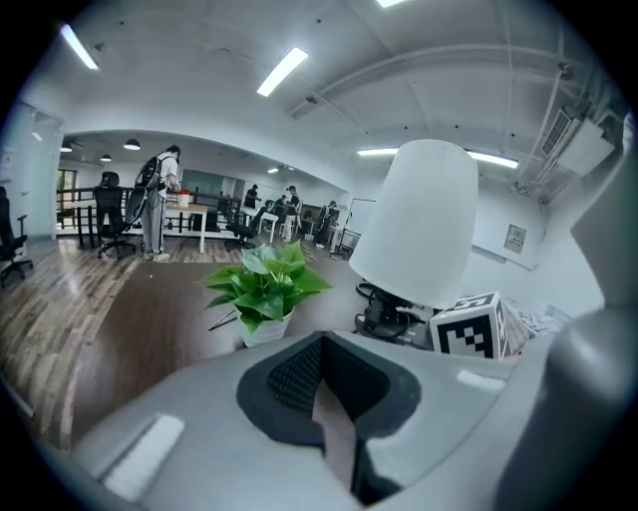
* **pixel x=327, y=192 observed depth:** 510 cm
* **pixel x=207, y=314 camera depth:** 28 cm
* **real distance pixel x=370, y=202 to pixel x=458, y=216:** 363 cm
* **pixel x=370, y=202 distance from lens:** 335 cm
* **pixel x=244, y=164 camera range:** 359 cm
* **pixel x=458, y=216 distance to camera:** 11 cm
